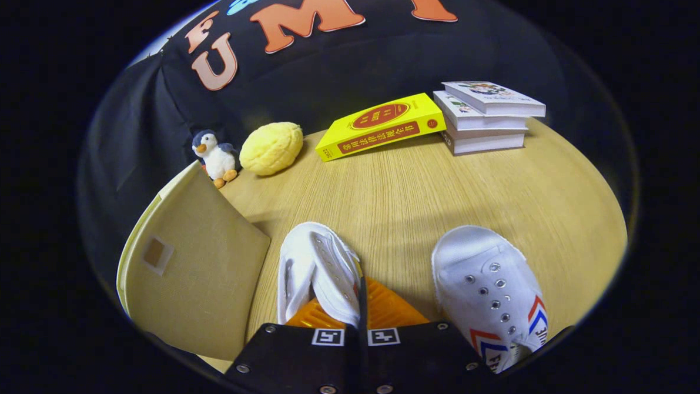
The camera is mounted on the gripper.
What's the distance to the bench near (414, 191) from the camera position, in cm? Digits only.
25.7
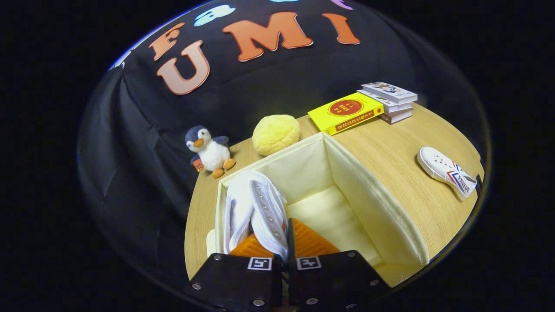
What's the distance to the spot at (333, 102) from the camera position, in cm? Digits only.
50.6
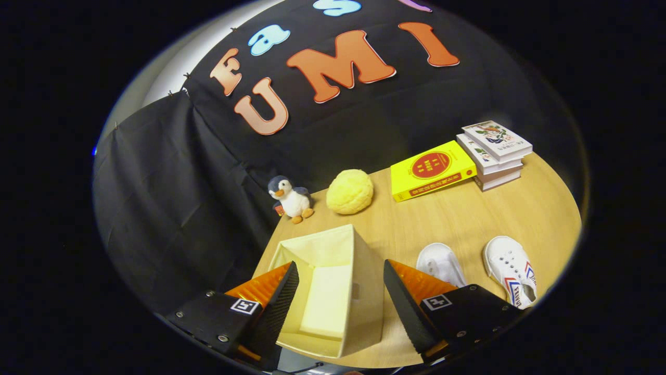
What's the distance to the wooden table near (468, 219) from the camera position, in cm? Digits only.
31.5
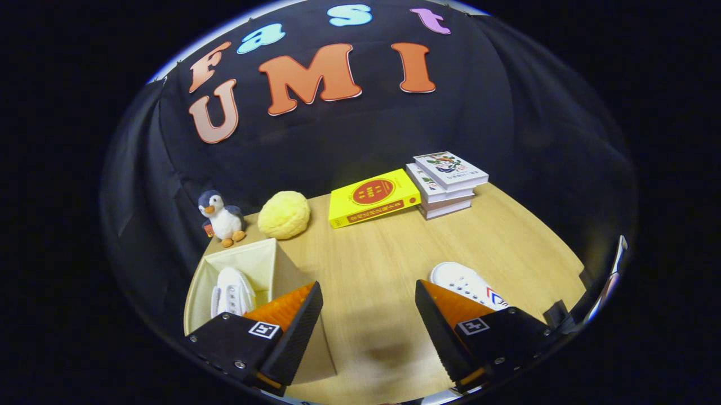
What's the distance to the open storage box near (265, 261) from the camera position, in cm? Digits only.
27.3
